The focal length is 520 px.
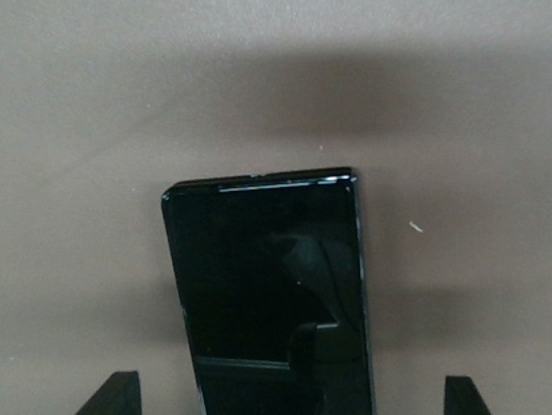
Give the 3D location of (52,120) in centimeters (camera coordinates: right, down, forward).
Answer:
(-8.1, -3.2, 19.7)

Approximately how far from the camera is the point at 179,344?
22.2 cm

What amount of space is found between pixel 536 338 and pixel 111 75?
0.632ft

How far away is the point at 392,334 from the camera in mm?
208

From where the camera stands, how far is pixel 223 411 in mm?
217

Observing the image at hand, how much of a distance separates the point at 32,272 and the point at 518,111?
0.648 ft

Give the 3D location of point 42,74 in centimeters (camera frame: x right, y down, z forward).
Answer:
(-8.3, -4.8, 19.2)

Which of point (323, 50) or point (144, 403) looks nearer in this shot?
point (323, 50)

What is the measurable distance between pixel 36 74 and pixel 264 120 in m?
0.083

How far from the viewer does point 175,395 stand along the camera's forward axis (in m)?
0.230

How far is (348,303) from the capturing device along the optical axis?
19.3 cm

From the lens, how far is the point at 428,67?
0.174m

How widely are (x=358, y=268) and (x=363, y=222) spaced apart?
18mm

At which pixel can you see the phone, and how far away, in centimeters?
(275,331), 20.1 centimeters

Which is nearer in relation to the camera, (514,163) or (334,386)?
(514,163)

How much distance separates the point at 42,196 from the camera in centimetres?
20.7

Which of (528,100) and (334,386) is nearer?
(528,100)

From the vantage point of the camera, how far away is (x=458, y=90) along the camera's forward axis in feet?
0.573
